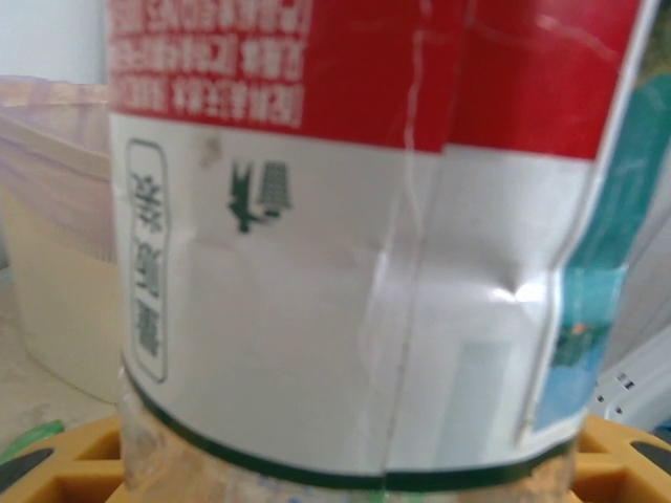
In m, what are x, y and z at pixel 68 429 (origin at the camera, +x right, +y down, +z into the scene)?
(-0.276, 0.190, 0.425)

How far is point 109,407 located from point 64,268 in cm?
18.1

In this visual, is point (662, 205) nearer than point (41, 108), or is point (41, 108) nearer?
point (41, 108)

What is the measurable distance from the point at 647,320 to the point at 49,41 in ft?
3.350

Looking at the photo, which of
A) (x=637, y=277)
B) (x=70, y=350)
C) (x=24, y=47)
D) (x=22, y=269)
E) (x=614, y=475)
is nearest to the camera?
(x=614, y=475)

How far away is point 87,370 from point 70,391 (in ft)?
0.163

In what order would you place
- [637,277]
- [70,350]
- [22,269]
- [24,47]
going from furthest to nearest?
[637,277] > [24,47] > [70,350] > [22,269]

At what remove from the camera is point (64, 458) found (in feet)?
0.202

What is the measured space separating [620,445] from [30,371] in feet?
1.899

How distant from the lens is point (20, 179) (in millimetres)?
349

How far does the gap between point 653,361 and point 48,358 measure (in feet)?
2.081

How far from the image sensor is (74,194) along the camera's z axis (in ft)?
1.088

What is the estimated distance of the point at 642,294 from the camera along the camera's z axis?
2.102 ft

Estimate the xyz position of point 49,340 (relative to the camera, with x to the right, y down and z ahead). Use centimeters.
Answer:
(-30.7, 10.0, 44.1)

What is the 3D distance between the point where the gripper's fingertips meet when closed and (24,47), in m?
0.731

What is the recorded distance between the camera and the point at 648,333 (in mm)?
646

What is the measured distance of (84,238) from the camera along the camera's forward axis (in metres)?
0.353

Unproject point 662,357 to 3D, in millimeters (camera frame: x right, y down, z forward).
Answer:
(312, 103, 381)

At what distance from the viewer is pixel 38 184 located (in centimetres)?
34.1

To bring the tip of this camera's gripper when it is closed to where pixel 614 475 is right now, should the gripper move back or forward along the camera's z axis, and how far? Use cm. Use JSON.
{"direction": "back", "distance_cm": 3.7}

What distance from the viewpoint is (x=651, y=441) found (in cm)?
6.3

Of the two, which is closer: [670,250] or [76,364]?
[76,364]

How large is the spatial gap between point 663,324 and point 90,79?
102.3cm

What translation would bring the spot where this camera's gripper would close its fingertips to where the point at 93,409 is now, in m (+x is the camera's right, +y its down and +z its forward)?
(-0.266, 0.145, 0.358)

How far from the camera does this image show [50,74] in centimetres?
63.2

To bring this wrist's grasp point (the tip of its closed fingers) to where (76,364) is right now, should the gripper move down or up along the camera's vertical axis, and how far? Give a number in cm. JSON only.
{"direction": "down", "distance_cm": 9.2}

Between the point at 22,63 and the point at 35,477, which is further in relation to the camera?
the point at 22,63
